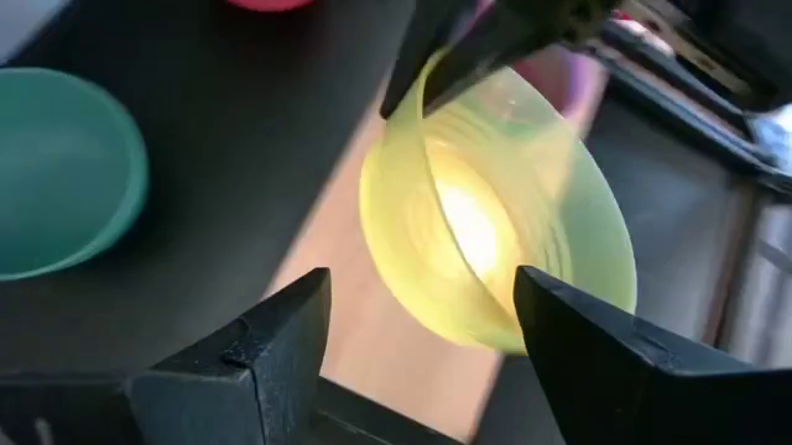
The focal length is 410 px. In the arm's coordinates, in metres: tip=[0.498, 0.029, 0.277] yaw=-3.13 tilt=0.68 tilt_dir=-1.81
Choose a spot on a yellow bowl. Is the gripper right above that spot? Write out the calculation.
Yellow bowl: at (510, 214)
Spot straight below the gripper: (353, 327)
Offset right in the picture ~ 0.067 m
Offset up in the picture ~ 0.051 m
Picture right, in the arm's axes = (cos(yaw), sin(yaw)) = (cos(-3.13), sin(-3.13)) = (-1.000, -0.012)
Picture up, in the arm's axes = (-sin(yaw), cos(yaw)) = (0.012, -1.000)
Move = offset right * picture right + offset up * picture up = 0.067 * (-1.000, -0.012) + 0.051 * (0.012, -1.000) = (-0.066, -0.052) m
Goal = tip + move = (0.498, 0.029) + (-0.066, -0.052) = (0.432, -0.023) m
Distance to move = sqrt((-0.066)**2 + (-0.052)**2) = 0.084 m
Lined up (within 0.02 m)? 0.084 >= 0.02, so no
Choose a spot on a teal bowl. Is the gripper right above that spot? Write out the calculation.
Teal bowl: at (72, 150)
Spot straight below the gripper: (353, 327)
Offset right in the picture ~ -0.231 m
Offset up in the picture ~ 0.138 m
Picture right, in the arm's axes = (cos(yaw), sin(yaw)) = (cos(-3.13), sin(-3.13)) = (-1.000, -0.012)
Picture up, in the arm's axes = (-sin(yaw), cos(yaw)) = (0.012, -1.000)
Move = offset right * picture right + offset up * picture up = -0.231 * (-1.000, -0.012) + 0.138 * (0.012, -1.000) = (0.233, -0.135) m
Goal = tip + move = (0.498, 0.029) + (0.233, -0.135) = (0.731, -0.106) m
Distance to move = sqrt(0.233**2 + (-0.135)**2) = 0.269 m
Lined up (within 0.02 m)? 0.269 >= 0.02, so no
